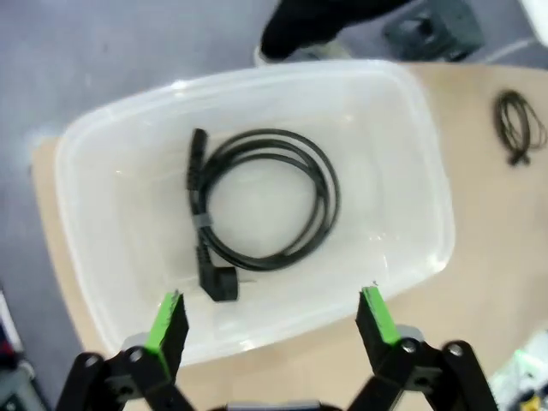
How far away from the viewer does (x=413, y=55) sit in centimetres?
129.6

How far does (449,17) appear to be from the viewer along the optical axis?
3.247ft

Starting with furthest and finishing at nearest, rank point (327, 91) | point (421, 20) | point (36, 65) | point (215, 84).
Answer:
point (421, 20) → point (36, 65) → point (327, 91) → point (215, 84)

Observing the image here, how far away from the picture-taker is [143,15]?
1.128 metres

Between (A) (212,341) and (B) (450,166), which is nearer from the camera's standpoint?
(A) (212,341)

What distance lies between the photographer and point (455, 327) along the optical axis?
0.412 m

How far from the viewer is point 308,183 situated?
13.90 inches

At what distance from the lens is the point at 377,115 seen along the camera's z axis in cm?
32.1

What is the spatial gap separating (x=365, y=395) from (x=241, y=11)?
1.512m

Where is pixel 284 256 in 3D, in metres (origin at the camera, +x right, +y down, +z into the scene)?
(0.012, 0.048, 0.323)

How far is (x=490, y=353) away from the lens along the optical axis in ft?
1.432

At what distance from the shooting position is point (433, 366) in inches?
3.38

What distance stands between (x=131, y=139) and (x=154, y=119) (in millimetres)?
38

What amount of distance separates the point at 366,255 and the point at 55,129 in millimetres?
1310

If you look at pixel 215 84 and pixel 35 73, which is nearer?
pixel 215 84

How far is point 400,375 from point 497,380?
3.087 ft

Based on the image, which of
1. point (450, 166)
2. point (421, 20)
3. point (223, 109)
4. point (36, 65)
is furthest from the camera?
point (421, 20)

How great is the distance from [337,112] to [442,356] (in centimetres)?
31.0

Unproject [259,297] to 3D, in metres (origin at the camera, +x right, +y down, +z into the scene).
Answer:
(-0.015, 0.100, 0.346)

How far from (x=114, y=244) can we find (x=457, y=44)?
1.435 m

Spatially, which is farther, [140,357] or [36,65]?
[36,65]

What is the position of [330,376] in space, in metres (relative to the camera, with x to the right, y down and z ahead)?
(0.075, 0.219, 0.365)

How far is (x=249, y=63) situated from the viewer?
4.029 feet
